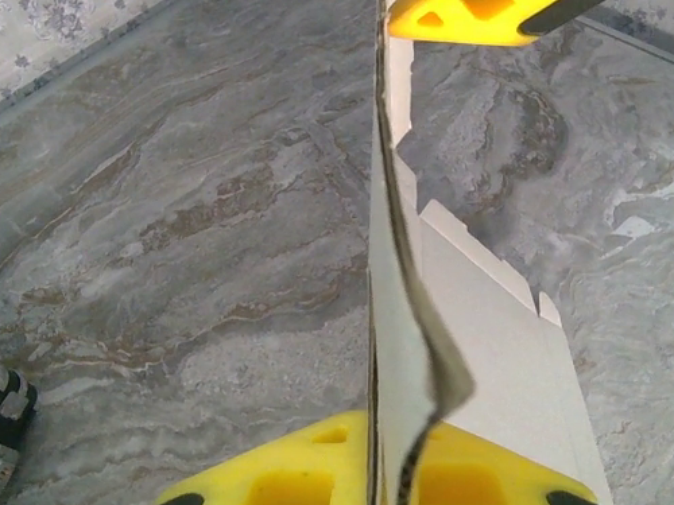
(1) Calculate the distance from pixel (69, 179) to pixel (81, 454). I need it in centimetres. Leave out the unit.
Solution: 22.7
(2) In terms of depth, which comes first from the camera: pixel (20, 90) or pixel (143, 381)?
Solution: pixel (143, 381)
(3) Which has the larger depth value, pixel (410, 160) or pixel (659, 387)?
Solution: pixel (410, 160)
